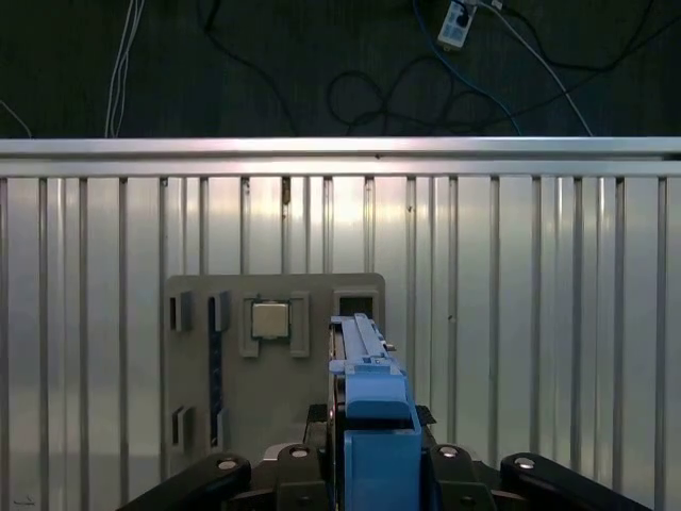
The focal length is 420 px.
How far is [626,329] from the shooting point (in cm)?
40.0

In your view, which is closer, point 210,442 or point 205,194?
point 210,442

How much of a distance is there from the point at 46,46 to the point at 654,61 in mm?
1823

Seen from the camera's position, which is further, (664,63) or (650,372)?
(664,63)

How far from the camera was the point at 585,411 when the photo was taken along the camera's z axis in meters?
0.401

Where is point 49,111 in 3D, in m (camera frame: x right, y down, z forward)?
(-0.877, -0.456, 1.263)

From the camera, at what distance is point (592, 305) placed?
0.401 meters

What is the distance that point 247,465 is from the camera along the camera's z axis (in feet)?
0.359

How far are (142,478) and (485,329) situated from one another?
36.5cm

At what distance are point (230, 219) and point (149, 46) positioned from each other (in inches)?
44.77

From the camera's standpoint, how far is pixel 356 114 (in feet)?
4.064

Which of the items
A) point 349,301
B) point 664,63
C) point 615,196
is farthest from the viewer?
point 664,63

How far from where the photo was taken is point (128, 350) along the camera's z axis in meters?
0.409

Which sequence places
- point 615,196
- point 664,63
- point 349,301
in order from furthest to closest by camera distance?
point 664,63 → point 615,196 → point 349,301

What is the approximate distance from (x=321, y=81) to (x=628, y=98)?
90.8 cm

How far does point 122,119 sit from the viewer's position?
1.254 meters

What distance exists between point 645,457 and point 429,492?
416mm

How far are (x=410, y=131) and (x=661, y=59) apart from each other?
77.4cm

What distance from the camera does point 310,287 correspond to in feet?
1.302

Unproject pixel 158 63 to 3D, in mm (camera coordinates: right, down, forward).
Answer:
(-541, -594, 1250)

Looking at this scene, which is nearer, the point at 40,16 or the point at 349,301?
the point at 349,301

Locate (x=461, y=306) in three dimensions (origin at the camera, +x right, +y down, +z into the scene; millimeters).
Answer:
(117, 42, 404)

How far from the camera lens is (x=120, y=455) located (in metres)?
0.410
